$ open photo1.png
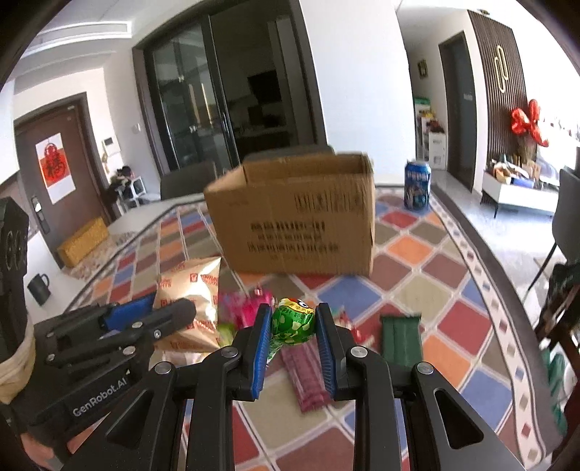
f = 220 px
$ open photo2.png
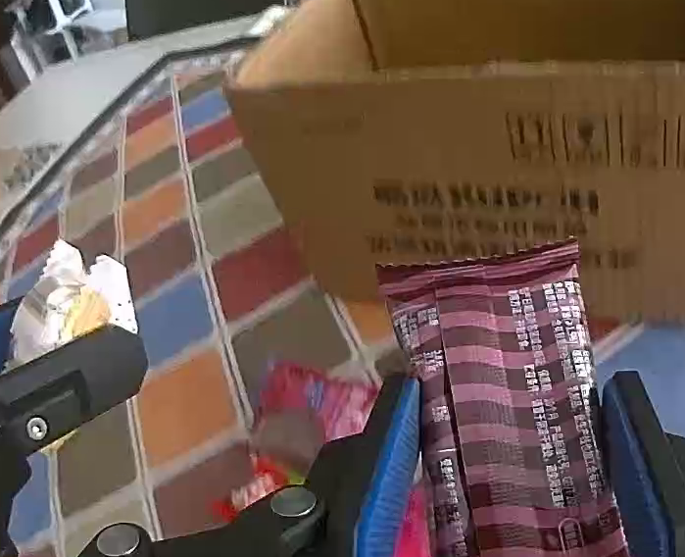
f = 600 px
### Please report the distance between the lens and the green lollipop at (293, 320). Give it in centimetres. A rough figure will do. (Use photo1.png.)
10

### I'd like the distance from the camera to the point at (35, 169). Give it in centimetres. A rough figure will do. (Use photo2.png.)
73

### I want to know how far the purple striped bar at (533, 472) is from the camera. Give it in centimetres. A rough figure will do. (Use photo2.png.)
10

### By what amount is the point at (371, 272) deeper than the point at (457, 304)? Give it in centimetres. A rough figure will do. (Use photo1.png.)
8

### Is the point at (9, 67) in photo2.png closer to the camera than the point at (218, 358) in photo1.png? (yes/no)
No.

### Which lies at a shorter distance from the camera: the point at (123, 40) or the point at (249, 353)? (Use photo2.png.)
point at (249, 353)

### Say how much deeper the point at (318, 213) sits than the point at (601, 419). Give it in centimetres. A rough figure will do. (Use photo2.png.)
20

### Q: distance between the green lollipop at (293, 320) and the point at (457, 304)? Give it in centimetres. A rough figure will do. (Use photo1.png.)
26

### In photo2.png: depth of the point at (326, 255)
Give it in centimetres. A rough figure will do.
33

